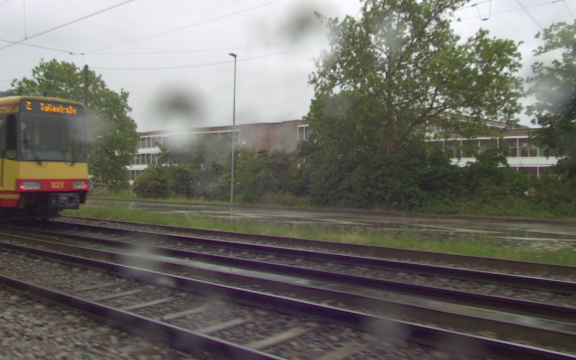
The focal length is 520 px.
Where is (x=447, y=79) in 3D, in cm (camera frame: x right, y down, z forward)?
(754, -462, 2493)

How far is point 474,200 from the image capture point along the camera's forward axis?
27555 millimetres

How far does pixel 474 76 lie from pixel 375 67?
16.1ft

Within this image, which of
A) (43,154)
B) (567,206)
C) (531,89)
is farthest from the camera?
(531,89)

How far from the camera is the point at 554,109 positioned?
24676 millimetres

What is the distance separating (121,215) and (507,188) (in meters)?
19.2

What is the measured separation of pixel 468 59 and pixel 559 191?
293 inches

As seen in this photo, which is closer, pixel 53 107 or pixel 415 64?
pixel 53 107

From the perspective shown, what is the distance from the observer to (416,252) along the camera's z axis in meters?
9.45

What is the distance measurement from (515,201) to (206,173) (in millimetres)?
32621

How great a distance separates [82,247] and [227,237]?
330 cm

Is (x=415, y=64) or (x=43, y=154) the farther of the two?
(x=415, y=64)

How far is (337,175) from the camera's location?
31.7 metres

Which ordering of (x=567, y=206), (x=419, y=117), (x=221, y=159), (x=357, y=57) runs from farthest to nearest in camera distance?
(x=221, y=159) → (x=419, y=117) → (x=357, y=57) → (x=567, y=206)

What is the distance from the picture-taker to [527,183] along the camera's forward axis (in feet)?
95.9

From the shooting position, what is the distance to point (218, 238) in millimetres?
12572

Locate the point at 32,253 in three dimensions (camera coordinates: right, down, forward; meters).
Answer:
(-6.20, 1.73, 12.50)

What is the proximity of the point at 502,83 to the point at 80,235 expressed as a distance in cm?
2126

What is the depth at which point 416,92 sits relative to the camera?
3103cm

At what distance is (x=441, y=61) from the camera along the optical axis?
25.4m

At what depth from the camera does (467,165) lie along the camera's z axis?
27.7 m

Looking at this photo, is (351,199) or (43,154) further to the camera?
(351,199)

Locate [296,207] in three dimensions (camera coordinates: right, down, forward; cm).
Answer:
(49, 165, 3206)
